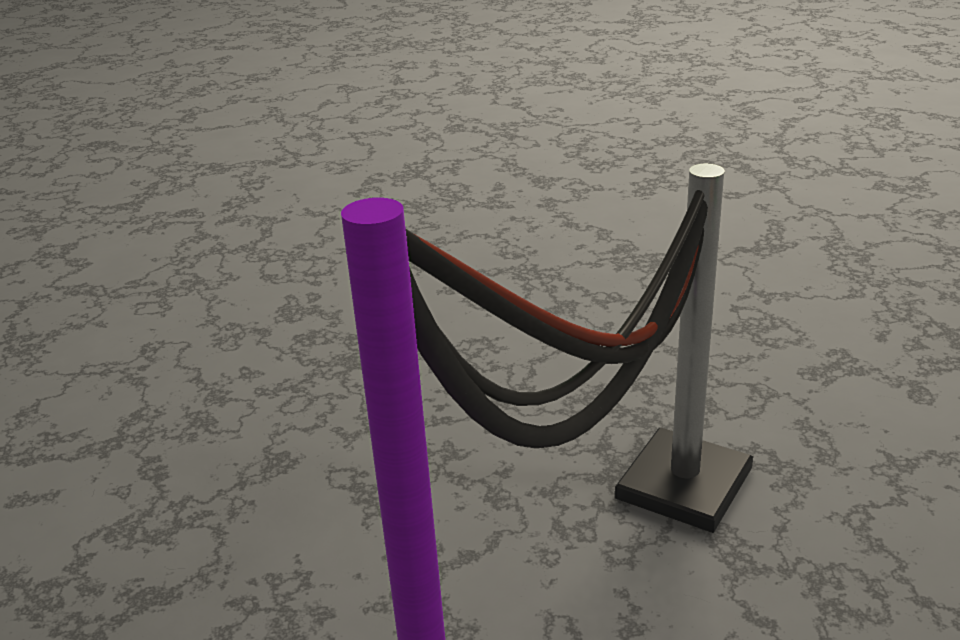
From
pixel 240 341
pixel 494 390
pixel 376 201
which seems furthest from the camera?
pixel 240 341

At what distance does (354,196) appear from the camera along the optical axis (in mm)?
1208

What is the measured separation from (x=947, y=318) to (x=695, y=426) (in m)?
0.358

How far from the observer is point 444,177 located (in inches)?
48.99

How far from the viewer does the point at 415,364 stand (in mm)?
351

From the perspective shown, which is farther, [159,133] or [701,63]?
[701,63]

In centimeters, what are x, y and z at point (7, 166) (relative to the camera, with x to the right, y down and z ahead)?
(-63.8, -20.7, 135.1)

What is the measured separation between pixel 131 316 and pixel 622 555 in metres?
0.562

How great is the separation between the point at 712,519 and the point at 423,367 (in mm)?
304

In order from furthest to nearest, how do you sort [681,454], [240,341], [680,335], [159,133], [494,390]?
[159,133]
[240,341]
[681,454]
[680,335]
[494,390]

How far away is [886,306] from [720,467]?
0.314m

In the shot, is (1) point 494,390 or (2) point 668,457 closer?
(1) point 494,390

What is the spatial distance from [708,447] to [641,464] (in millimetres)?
54

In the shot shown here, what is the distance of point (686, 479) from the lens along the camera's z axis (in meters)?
0.713

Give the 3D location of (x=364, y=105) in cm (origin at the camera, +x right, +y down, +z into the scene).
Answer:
(-17.3, -32.0, 149.5)

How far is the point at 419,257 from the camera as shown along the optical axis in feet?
1.142

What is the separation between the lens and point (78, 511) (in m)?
0.739

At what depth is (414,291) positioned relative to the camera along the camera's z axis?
0.347 m

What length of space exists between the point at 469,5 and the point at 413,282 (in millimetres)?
1748

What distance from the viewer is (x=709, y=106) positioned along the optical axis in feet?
4.647

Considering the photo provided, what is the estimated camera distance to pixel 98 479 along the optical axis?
2.526 ft

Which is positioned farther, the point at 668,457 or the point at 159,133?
the point at 159,133

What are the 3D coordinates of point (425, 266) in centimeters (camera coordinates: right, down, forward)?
(-1.9, -1.9, 35.5)
